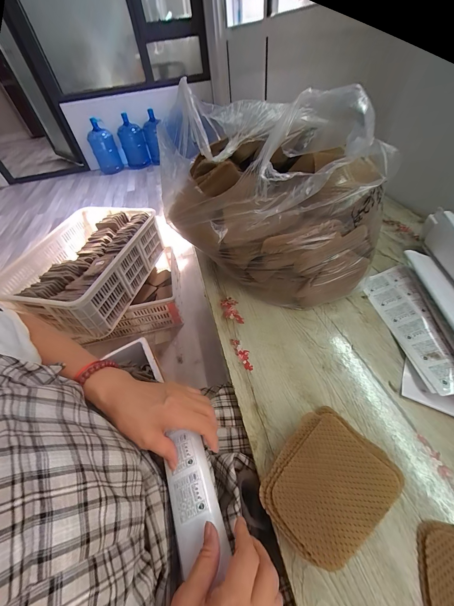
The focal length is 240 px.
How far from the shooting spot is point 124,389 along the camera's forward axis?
0.279 metres

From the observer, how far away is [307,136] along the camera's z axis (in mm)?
408

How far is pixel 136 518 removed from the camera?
209 millimetres

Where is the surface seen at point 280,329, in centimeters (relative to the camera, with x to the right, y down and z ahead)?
(10.0, 4.9, 43.9)

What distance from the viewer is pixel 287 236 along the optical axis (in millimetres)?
346

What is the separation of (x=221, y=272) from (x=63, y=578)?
1.547ft

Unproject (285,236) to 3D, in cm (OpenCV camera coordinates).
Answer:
(8.5, -9.7, 34.7)

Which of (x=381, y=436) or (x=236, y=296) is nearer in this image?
(x=381, y=436)

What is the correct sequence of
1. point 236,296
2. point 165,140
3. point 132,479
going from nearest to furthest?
1. point 132,479
2. point 165,140
3. point 236,296

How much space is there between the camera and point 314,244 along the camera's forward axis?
0.356m

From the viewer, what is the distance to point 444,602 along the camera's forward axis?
21.8 cm

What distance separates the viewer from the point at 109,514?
0.570 feet

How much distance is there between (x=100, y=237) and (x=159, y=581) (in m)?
1.152

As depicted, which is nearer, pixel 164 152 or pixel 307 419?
pixel 307 419

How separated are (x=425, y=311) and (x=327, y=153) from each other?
315 mm

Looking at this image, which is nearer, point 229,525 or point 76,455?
point 76,455

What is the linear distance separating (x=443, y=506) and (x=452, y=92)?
2.570 feet

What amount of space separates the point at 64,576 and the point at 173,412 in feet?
0.462

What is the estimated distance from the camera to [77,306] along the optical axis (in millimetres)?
761

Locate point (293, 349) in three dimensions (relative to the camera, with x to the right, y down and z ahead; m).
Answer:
(0.116, 0.080, 0.410)

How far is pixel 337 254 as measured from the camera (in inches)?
14.97

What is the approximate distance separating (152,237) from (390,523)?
1.197 meters

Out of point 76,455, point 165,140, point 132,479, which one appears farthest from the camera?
point 165,140
